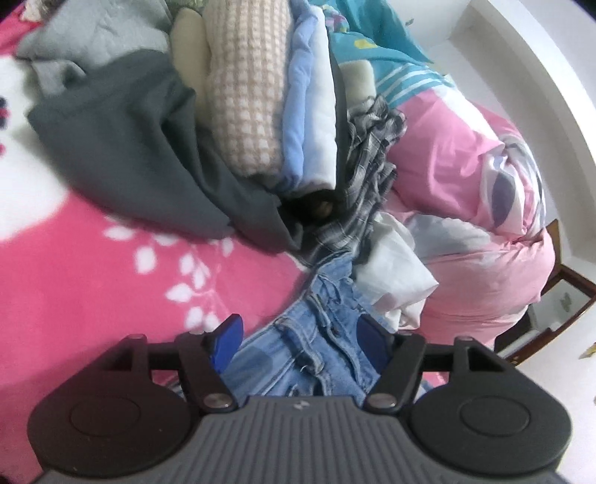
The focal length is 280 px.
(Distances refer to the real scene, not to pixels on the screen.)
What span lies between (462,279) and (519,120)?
8.634 feet

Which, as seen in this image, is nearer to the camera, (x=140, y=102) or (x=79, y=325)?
(x=79, y=325)

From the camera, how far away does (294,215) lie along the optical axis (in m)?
0.335

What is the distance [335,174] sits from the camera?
0.938 ft

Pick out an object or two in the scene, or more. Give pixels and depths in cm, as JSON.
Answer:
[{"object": "pink floral blanket", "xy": [74, 290], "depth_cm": 10.4}, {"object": "dark grey garment", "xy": [141, 160], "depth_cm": 15.7}, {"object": "pink duvet", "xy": [465, 209], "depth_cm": 50.4}, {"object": "teal striped cloth", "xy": [395, 60], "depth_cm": 46.0}]

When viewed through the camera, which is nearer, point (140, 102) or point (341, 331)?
point (140, 102)

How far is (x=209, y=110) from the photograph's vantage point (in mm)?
230

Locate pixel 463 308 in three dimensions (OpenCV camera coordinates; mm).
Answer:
(358, 118, 539)

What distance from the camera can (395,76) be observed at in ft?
1.515

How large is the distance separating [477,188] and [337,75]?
1.271ft

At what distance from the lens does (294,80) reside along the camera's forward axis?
236mm

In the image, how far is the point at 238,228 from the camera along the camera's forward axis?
25.1 centimetres

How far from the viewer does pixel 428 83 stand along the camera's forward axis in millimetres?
468

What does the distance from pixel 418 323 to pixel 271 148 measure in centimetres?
46.1

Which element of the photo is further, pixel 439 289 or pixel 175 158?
pixel 439 289

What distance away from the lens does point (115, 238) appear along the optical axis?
0.457 ft

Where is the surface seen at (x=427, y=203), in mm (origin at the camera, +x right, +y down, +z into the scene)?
(254, -104, 519)

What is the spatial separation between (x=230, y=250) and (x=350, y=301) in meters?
0.231
